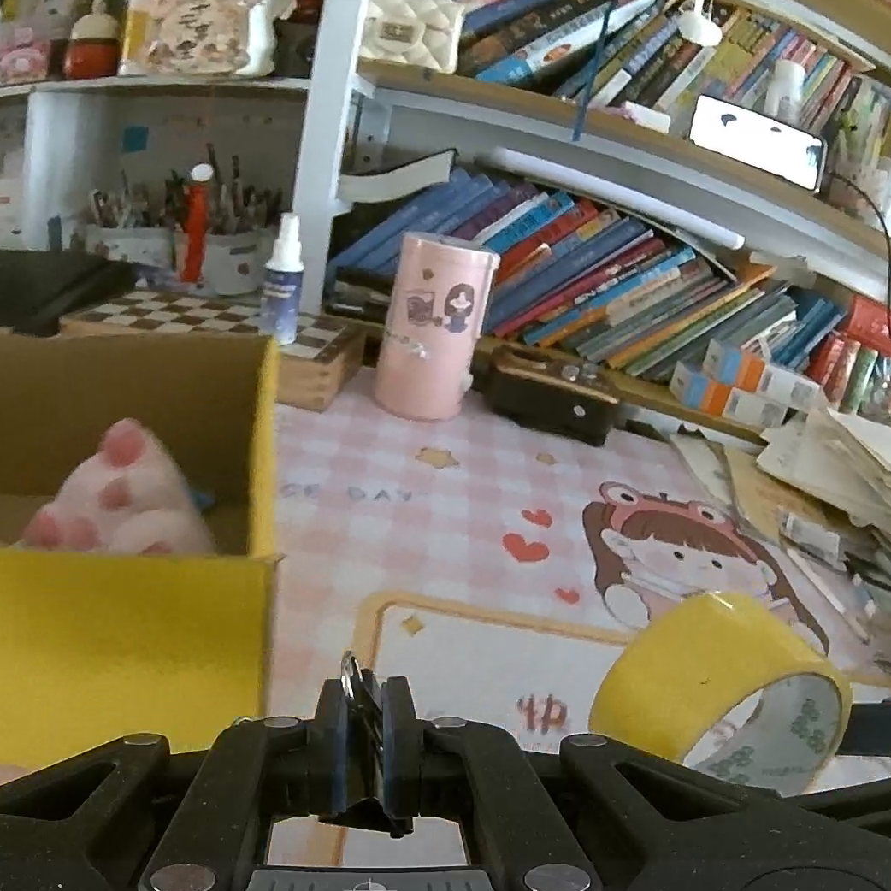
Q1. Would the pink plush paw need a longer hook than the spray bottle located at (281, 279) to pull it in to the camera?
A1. No.

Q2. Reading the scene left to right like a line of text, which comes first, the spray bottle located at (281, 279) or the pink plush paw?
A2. The pink plush paw.

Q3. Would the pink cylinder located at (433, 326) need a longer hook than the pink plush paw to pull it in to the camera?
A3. Yes.

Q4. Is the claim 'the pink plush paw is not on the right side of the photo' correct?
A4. Yes.

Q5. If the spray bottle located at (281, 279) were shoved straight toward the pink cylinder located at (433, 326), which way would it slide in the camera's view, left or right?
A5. Right.

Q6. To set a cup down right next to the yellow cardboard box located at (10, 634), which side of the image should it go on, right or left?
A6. Left.

